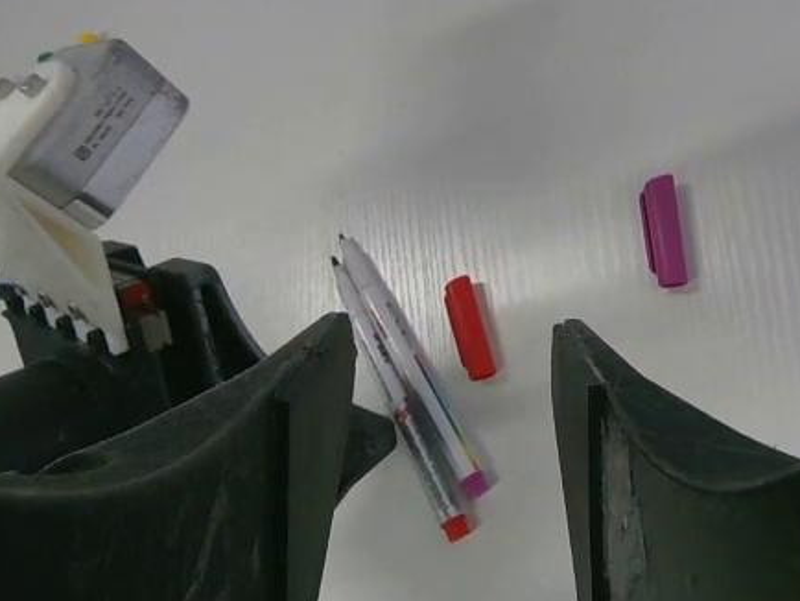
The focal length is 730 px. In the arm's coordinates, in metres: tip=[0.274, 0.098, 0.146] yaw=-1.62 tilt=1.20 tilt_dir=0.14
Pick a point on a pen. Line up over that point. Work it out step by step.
Pen: at (439, 493)
Where the gripper would land: (628, 382)
Error right in the image ≈ -0.075 m
Error up in the image ≈ -0.041 m
Image right, in the arm's axes = (cos(yaw), sin(yaw)) = (cos(-1.62), sin(-1.62)) = (-0.049, -0.999)
Image up, in the arm's axes = (-sin(yaw), cos(yaw)) = (0.999, -0.049)
Move = error right * image right + error up * image up = -0.075 * (-0.049, -0.999) + (-0.041) * (0.999, -0.049) = (-0.037, 0.077) m
Goal = tip + move = (0.274, 0.098) + (-0.037, 0.077) = (0.237, 0.175) m
Length of the move = sqrt((-0.037)^2 + 0.077^2) = 0.085 m
Lined up before the move (within 0.02 m)? 0.085 >= 0.02, so no
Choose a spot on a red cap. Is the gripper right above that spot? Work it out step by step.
Red cap: at (469, 327)
Where the gripper would land: (628, 382)
Error right in the image ≈ -0.061 m
Error up in the image ≈ 0.023 m
Image right, in the arm's axes = (cos(yaw), sin(yaw)) = (cos(-1.62), sin(-1.62)) = (-0.049, -0.999)
Image up, in the arm's axes = (-sin(yaw), cos(yaw)) = (0.999, -0.049)
Move = error right * image right + error up * image up = -0.061 * (-0.049, -0.999) + 0.023 * (0.999, -0.049) = (0.026, 0.060) m
Goal = tip + move = (0.274, 0.098) + (0.026, 0.060) = (0.300, 0.158) m
Length of the move = sqrt(0.026^2 + 0.060^2) = 0.065 m
Lined up (within 0.02 m)? 0.065 >= 0.02, so no
